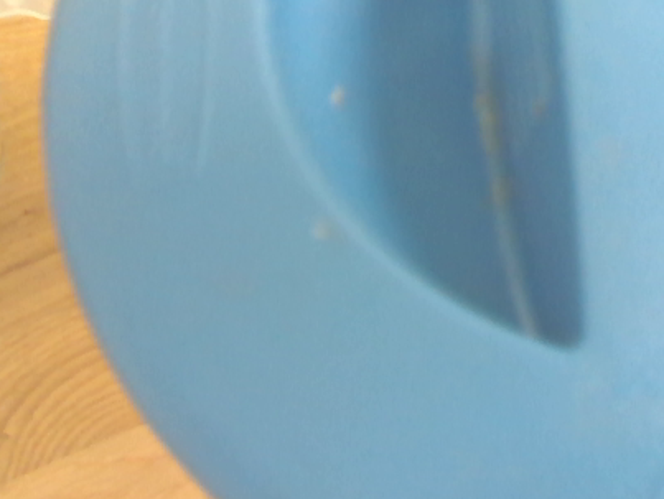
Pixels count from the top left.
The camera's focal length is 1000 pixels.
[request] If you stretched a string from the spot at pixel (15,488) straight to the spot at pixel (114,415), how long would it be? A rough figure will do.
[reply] 4 cm
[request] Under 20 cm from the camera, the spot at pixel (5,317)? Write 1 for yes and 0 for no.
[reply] 0
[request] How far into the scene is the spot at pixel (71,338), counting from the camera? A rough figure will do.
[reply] 35 cm
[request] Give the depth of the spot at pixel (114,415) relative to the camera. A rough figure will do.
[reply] 33 cm
